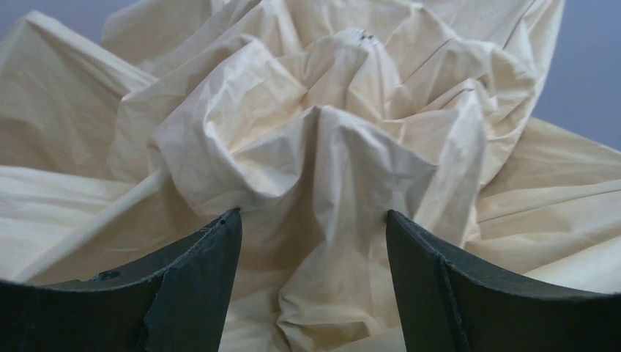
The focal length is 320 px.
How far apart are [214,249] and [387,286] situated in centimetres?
9.7

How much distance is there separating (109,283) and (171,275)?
14mm

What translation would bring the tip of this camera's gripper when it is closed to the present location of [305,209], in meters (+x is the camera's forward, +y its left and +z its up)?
(0.007, 0.004, 0.003)

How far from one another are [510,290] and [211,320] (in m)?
0.089

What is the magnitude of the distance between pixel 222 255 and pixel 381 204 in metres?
0.071

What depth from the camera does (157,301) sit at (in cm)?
6.9

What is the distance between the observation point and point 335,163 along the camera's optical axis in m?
0.133

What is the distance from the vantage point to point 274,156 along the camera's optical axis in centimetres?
14.0

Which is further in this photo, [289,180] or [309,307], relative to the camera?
[309,307]

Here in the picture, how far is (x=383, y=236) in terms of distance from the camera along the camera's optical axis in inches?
5.99

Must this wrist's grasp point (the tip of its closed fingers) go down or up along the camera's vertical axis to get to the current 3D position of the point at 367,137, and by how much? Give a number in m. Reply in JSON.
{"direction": "up", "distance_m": 0.034}

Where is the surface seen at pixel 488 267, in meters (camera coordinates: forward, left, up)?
(0.086, -0.047, -0.024)

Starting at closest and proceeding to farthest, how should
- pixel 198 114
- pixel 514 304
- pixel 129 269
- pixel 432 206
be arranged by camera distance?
pixel 514 304
pixel 129 269
pixel 198 114
pixel 432 206

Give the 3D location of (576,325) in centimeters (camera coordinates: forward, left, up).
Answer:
(4.5, -3.7, -2.1)

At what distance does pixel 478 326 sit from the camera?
0.214 feet

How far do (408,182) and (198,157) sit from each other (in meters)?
0.090

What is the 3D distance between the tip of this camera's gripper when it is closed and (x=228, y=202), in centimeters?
3.9

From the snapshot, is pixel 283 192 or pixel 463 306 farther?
pixel 283 192

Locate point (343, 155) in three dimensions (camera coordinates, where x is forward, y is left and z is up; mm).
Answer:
(133, -12, 10)

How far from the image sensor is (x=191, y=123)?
13.3 centimetres

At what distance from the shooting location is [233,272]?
0.437 feet

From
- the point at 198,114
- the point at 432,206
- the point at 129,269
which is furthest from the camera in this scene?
the point at 432,206

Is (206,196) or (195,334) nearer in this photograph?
(195,334)

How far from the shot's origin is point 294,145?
0.455 ft

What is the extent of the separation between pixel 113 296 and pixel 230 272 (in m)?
0.075

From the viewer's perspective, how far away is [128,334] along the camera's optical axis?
60 mm

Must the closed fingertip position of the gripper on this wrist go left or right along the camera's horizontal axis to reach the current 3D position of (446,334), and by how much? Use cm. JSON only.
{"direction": "right", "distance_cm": 3.5}
